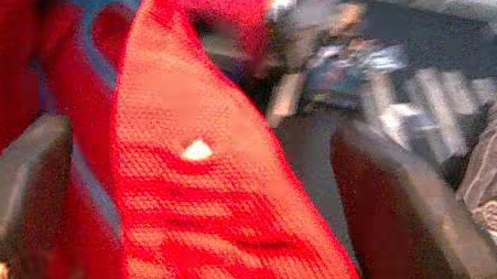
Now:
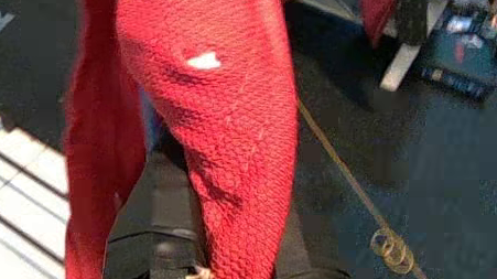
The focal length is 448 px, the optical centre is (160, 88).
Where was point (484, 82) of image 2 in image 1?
[360, 95]
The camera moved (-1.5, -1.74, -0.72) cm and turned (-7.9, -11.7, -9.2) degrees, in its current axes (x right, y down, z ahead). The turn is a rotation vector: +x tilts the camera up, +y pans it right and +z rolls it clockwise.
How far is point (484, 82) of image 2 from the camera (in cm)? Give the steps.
Same point in image 1: (360, 95)
Lens distortion: small
Corrected for the turn = (360, 95) rotated by (7.9, 11.7, 9.2) degrees = (484, 74)
Disparity in y = 74 − 82 = -8 px, too small to triangulate
Estimated depth ≈ 127.5 cm
